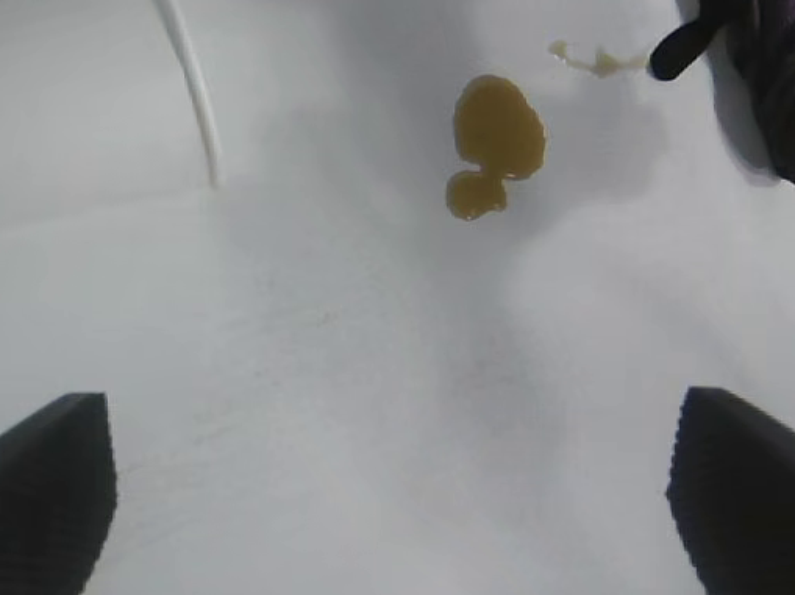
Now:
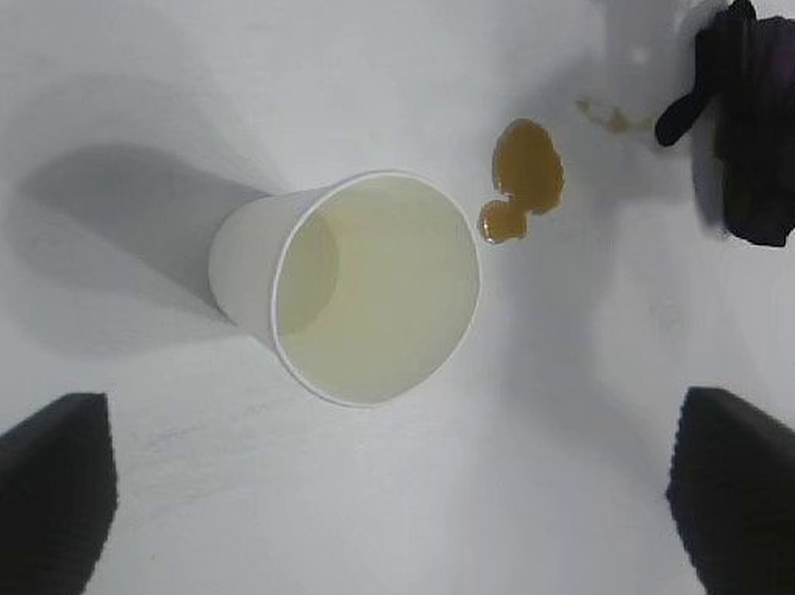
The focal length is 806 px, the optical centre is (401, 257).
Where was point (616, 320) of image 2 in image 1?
[633, 289]
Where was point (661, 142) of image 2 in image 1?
[660, 78]
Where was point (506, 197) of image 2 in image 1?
[476, 166]
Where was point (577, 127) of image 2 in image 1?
[554, 75]
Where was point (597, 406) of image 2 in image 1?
[623, 389]
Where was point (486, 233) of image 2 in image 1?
[456, 210]
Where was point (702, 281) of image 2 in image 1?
[736, 231]
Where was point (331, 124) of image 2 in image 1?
[248, 111]
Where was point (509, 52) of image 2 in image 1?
[458, 1]
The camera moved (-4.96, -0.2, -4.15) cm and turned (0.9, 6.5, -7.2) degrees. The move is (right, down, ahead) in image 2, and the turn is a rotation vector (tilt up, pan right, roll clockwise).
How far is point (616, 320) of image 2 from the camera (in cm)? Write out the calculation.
Match in image 1: (633, 289)
Lens distortion: small
With the camera's turn undone = (633, 289) rotated by (-0.9, -6.5, 7.2) degrees = (531, 323)
Parallax in x = 531 - 616 = -85 px
Pixels from centre = 531 - 401 = 130 px
Depth = (focal length * move right - pixels from centre * move ahead) / parallax = (806 * (-4.96) - 130 * (-4.15)) / (-85) = (-3997.76 - (-539.5)) / (-85) = -3458.26 / (-85) = 40.7 cm
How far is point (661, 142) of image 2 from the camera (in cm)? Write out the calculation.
Match in image 1: (660, 78)
Lens distortion: small
With the camera's turn undone = (660, 78) rotated by (-0.9, -6.5, 7.2) degrees = (581, 124)
Parallax in x = 581 - 661 = -80 px
Pixels from centre = 581 - 401 = 180 px
Depth = (focal length * move right - pixels from centre * move ahead) / parallax = (806 * (-4.96) - 180 * (-4.15)) / (-80) = (-3997.76 - (-747)) / (-80) = -3250.76 / (-80) = 40.6 cm
